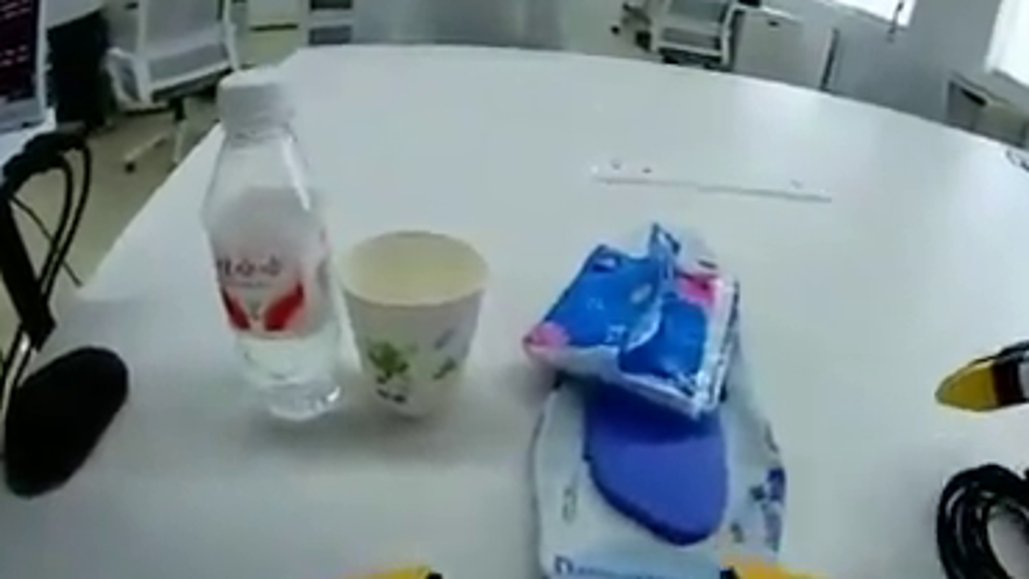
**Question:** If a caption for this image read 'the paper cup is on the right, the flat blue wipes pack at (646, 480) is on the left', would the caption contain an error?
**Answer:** yes

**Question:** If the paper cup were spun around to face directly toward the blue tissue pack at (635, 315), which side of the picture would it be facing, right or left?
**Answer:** right

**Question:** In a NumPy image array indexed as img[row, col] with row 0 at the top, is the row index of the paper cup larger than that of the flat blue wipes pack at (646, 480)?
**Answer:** no

